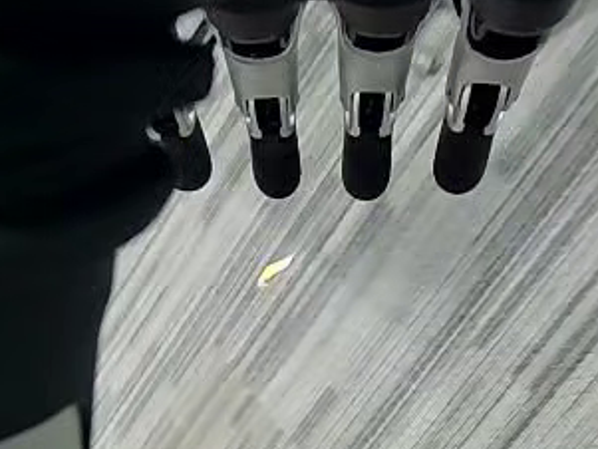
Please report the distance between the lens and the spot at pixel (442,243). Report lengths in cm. About 74.0 cm from the camera.
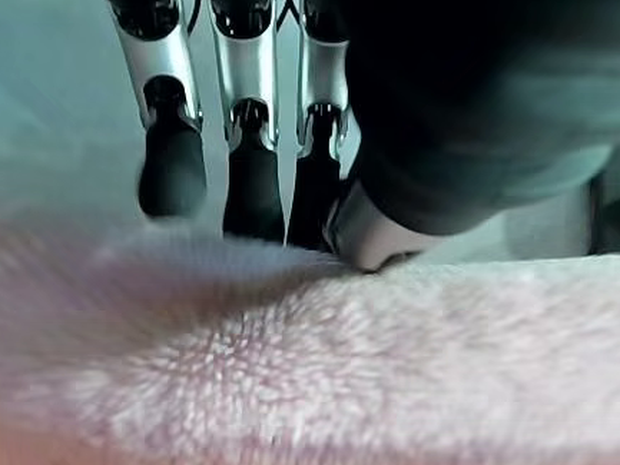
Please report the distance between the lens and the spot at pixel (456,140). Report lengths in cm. About 6.1 cm from the camera.
